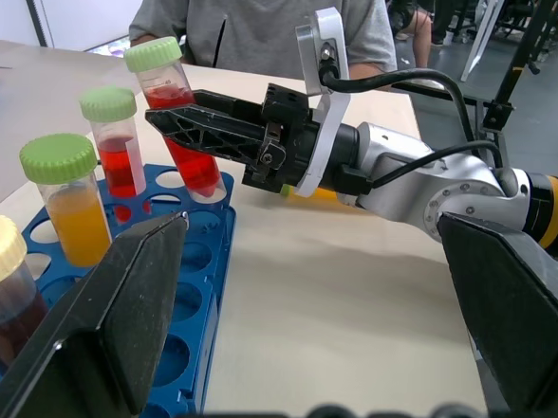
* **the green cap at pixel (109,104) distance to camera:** 23.7 centimeters.
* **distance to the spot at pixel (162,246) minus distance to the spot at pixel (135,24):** -80.7 centimeters.
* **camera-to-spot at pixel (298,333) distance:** 24.6 centimeters.
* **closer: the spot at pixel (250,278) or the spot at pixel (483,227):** The spot at pixel (483,227).
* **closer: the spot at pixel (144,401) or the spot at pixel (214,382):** The spot at pixel (144,401).
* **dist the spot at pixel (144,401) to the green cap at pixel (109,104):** 21.1 centimeters.
